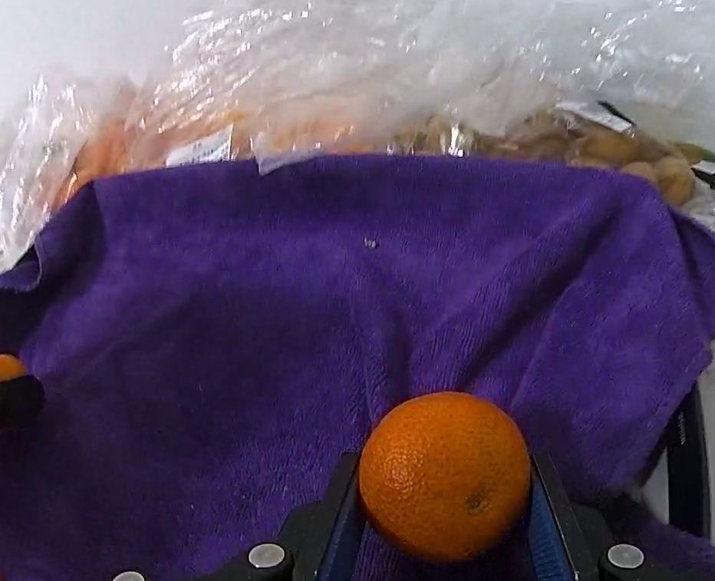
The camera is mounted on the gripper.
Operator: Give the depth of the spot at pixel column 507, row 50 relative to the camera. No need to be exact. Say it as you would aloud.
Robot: One hundred eighty-four millimetres
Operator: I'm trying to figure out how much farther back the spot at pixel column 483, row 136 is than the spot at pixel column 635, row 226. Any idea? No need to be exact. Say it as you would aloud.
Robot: Forty-six millimetres
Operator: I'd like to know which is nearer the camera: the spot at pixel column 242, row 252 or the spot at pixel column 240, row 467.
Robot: The spot at pixel column 240, row 467
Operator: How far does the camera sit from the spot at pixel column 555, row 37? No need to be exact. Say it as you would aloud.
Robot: One hundred fifty-eight millimetres
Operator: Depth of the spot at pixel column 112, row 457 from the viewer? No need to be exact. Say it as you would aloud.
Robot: One hundred fifty-seven millimetres
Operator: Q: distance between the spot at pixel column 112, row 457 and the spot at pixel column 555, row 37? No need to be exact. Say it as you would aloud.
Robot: Two hundred thirty-six millimetres
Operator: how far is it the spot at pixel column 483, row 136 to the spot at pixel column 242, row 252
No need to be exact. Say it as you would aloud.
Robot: One hundred twenty-five millimetres
